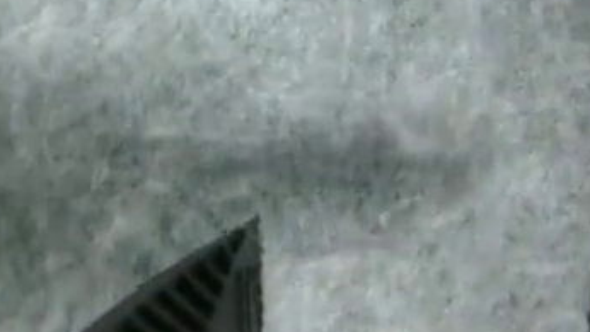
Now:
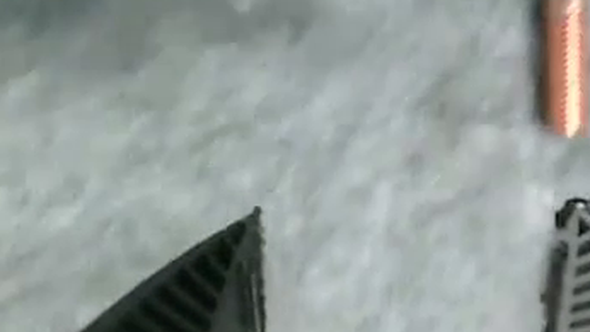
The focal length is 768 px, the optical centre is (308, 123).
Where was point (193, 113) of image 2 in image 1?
out of view
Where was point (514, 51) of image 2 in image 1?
out of view
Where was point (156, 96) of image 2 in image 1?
out of view
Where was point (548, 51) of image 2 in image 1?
out of view
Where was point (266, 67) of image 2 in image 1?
out of view
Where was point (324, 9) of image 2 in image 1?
out of view
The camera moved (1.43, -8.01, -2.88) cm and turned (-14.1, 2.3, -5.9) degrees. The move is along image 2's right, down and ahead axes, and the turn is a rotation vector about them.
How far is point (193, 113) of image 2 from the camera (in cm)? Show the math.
Match in image 1: out of view, so can't triangulate
Depth by eye ≈ 17.1 cm
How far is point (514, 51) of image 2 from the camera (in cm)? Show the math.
Match in image 1: out of view, so can't triangulate
Depth by eye ≈ 17.2 cm
